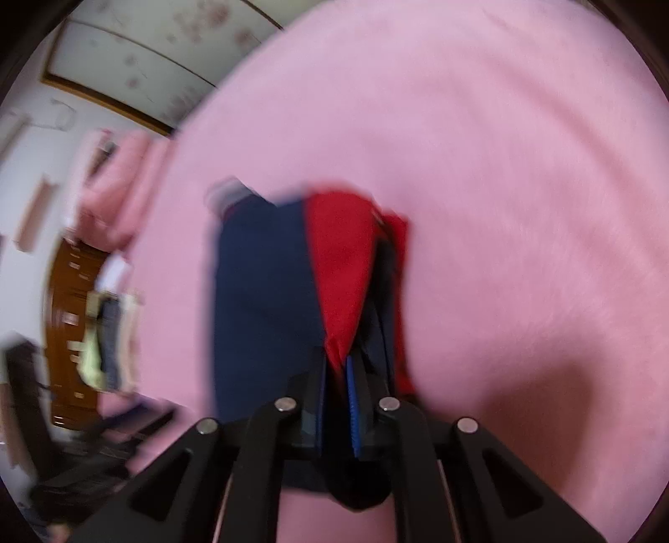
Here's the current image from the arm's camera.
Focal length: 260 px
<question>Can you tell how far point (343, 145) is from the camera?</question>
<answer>around 192mm</answer>
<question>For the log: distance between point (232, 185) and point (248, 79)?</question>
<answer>around 530mm</answer>
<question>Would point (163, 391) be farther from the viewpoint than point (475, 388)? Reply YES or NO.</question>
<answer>YES</answer>
